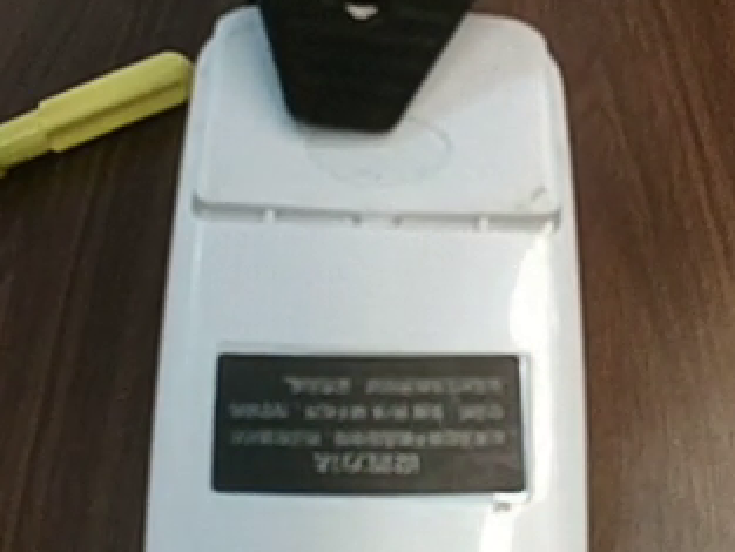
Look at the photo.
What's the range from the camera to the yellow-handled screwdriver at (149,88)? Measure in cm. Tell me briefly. The depth of the yellow-handled screwdriver at (149,88) is 25.9 cm.
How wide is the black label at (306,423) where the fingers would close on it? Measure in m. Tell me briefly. Width-wise, the black label at (306,423) comes in at 0.016 m.
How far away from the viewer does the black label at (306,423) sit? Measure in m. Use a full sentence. Measured from the camera, the black label at (306,423) is 0.091 m away.
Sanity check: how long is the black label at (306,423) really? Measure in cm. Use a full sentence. Judging from the image, the black label at (306,423) is about 3.6 cm long.
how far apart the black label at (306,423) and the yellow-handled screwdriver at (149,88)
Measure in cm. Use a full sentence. The distance separating the black label at (306,423) and the yellow-handled screwdriver at (149,88) is roughly 19.5 cm.
